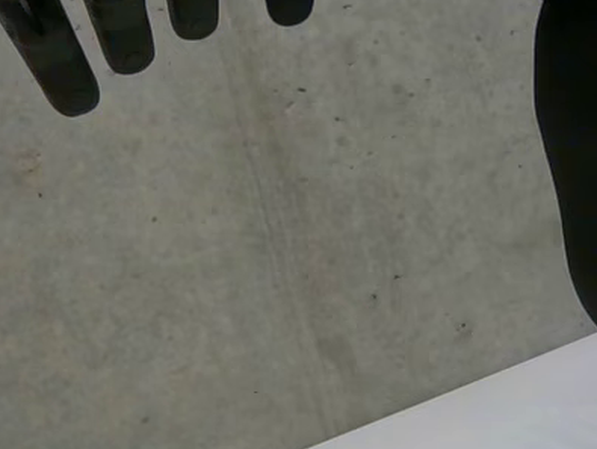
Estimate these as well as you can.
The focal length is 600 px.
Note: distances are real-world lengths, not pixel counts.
Measured point to point, the point at column 537, row 0 and the point at column 309, row 112 are 15.2 in apart.
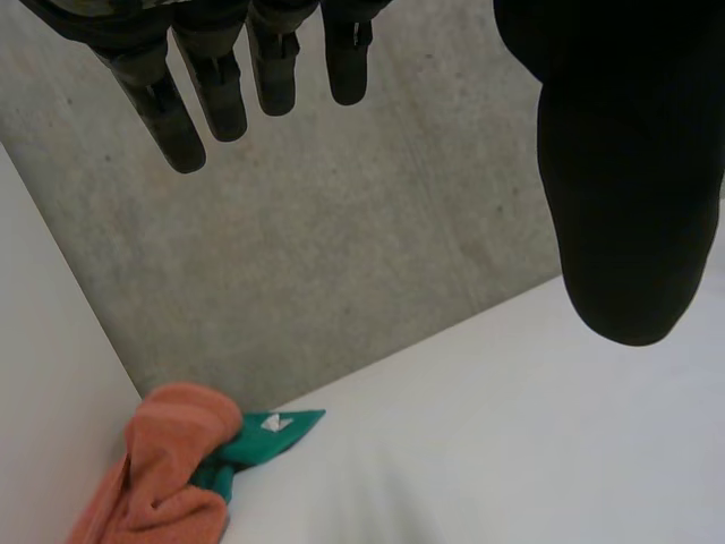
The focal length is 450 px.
Measured point to point, the green cloth at column 266, row 435 and the orange cloth at column 160, row 476 are 6.6 in apart.
